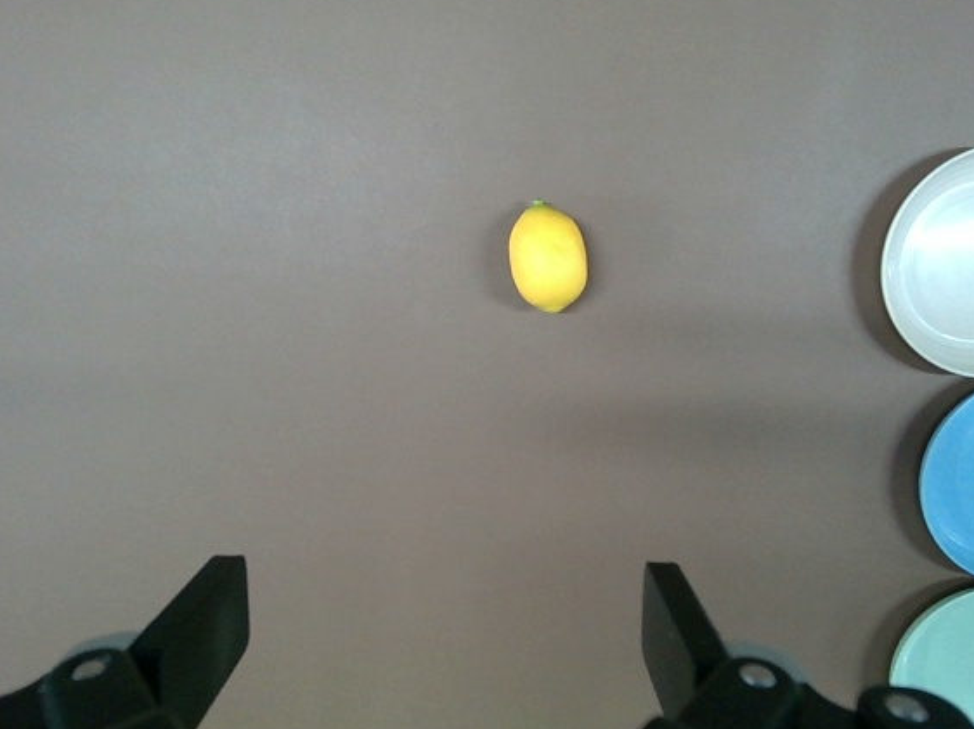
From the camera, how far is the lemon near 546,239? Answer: 20.9 inches
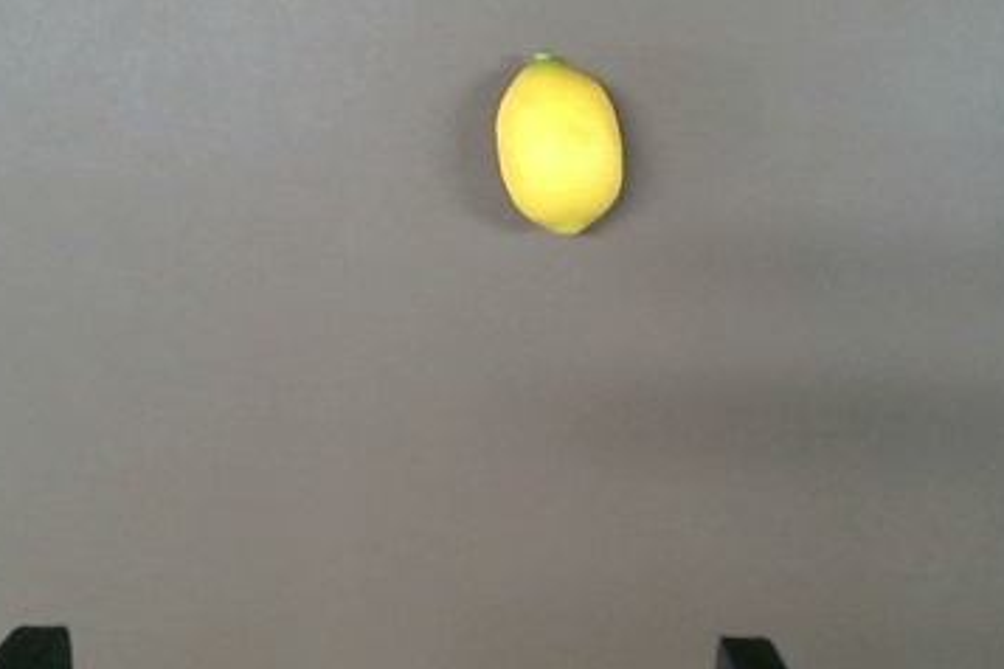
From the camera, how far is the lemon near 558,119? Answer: 20.9 inches
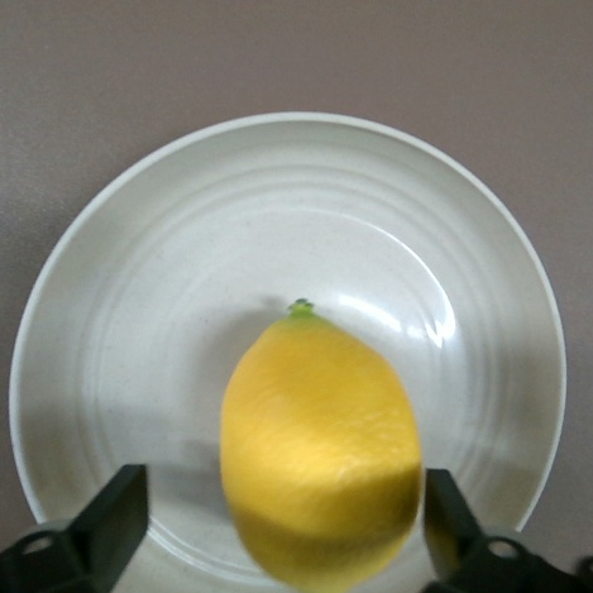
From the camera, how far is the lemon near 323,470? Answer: 5.0 inches
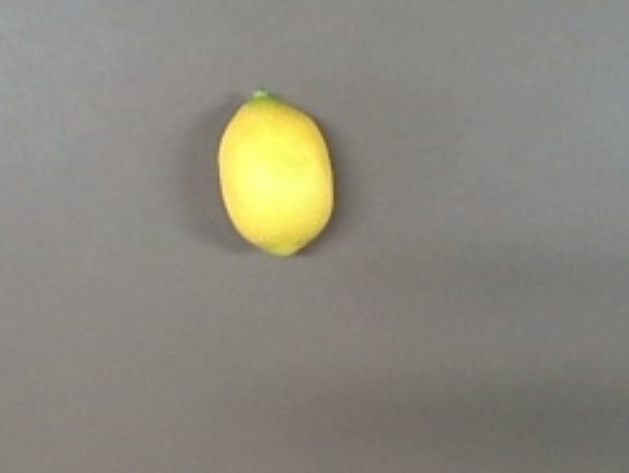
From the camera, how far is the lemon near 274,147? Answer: 20.8 inches
